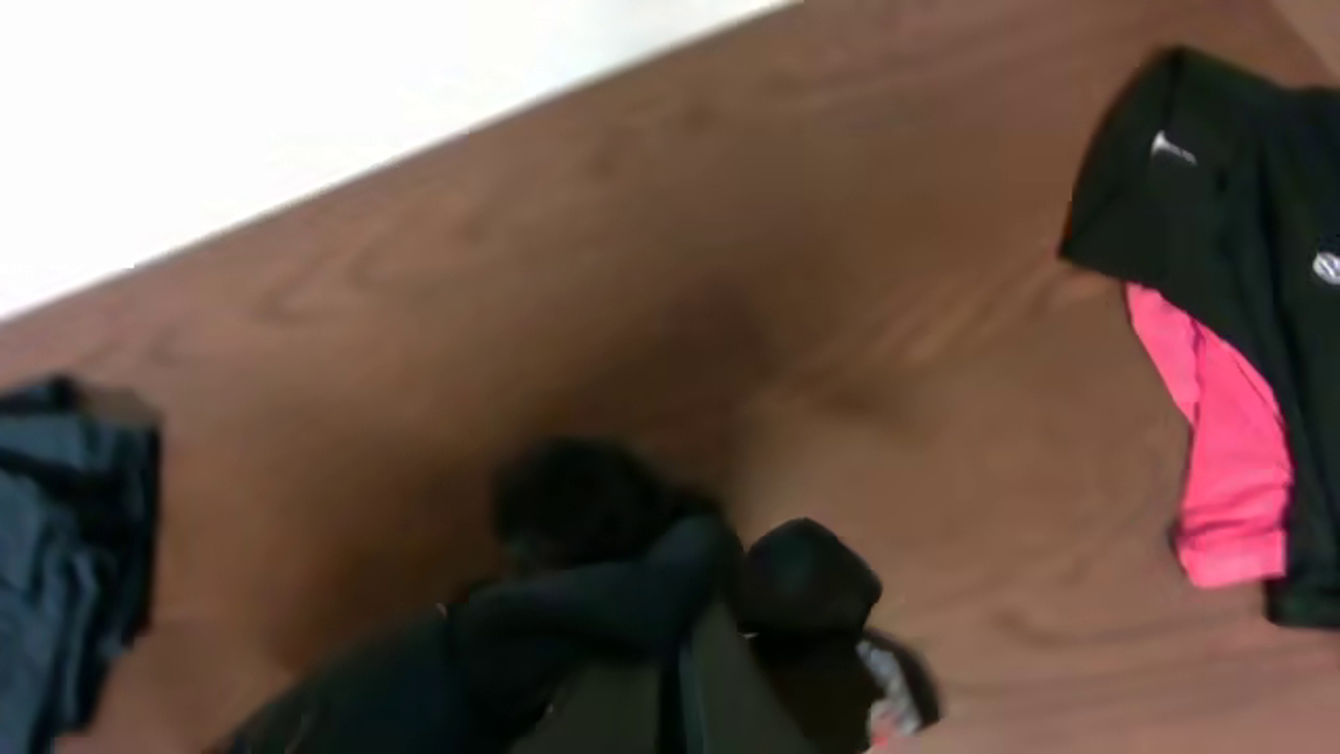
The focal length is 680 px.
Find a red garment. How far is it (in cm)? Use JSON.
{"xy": [1240, 468], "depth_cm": 44.4}
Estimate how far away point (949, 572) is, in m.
0.465
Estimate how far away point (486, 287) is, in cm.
58.5
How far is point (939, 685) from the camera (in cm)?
44.7
